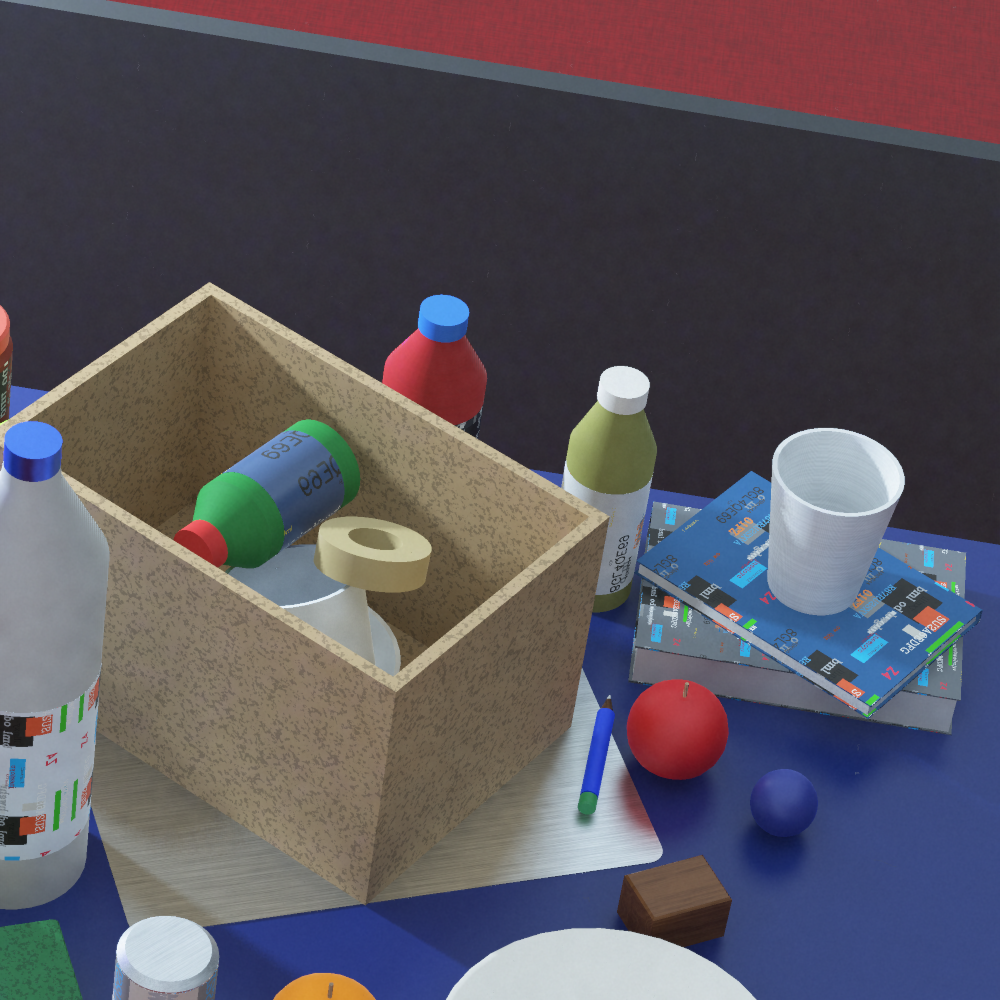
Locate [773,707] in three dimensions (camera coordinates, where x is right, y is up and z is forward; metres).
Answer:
(0.167, -0.126, 2.515)

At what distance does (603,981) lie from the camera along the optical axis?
2.32m

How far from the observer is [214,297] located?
247.6 cm

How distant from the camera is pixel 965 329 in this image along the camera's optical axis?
2.88m

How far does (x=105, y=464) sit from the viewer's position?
2.47 meters

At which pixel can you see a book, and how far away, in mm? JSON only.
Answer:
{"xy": [811, 647], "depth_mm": 2498}

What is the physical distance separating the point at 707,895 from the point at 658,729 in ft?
0.40

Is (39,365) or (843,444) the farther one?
(39,365)

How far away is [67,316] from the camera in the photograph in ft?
9.71

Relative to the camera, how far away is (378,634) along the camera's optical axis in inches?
97.65

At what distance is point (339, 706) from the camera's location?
227.6cm

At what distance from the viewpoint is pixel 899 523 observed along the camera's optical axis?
3.00 meters

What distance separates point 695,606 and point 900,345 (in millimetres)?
439

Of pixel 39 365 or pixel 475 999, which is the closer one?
pixel 475 999

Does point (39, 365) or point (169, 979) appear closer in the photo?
point (169, 979)

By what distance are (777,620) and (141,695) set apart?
39.9cm

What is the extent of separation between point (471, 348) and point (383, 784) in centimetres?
34.9

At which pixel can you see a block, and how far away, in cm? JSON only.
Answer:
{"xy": [675, 902], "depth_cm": 233.6}

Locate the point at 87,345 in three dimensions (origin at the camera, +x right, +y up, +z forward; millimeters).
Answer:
(-297, 111, 2974)
